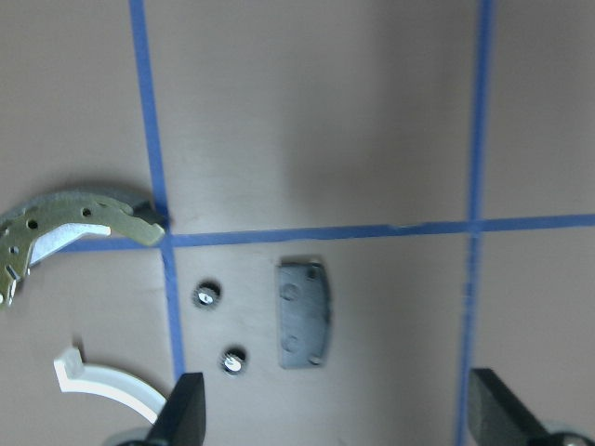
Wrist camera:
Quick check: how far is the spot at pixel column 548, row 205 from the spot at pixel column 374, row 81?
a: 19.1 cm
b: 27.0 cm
a
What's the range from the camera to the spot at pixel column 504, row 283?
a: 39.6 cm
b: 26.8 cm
a
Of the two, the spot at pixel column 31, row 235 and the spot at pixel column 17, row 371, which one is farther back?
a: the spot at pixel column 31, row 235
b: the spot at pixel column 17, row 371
b
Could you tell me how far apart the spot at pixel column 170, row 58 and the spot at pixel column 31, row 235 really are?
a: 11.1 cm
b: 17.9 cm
b
